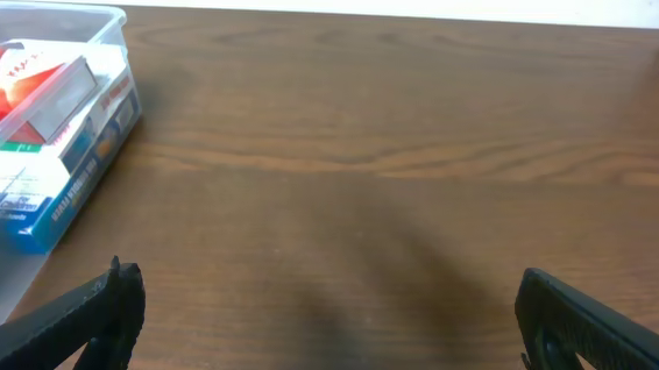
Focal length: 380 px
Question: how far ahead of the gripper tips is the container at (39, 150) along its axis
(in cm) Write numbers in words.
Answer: sixteen centimetres

